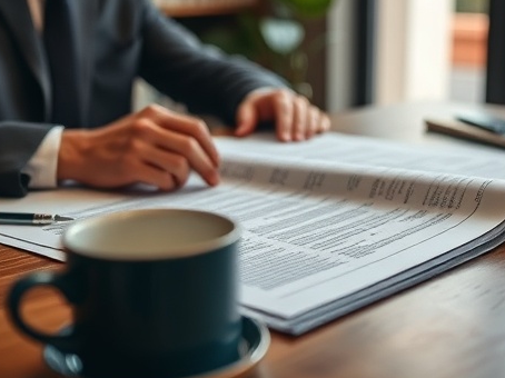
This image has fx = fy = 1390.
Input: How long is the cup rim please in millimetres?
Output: approximately 93 millimetres
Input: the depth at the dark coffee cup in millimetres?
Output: approximately 706 millimetres
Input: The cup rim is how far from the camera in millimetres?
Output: approximately 699 millimetres
